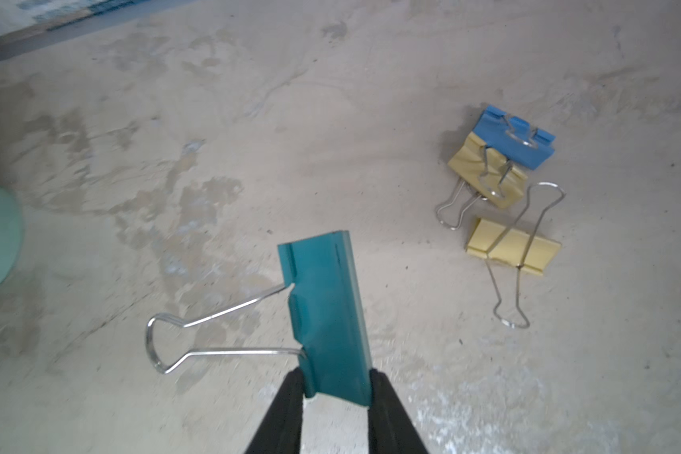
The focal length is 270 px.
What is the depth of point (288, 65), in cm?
24.2
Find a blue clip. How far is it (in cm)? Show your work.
Pixel: (522, 143)
Endpoints: (479, 120), (549, 156)
Apparent size = √((549 - 479)² + (156 - 120)²) = 79 px
True size ≈ 5.1 cm
Depth = focal length · true size / apparent size = 270 · 5.1 / 79 = 17.4 cm
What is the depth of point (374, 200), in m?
0.215
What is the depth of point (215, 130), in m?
0.246
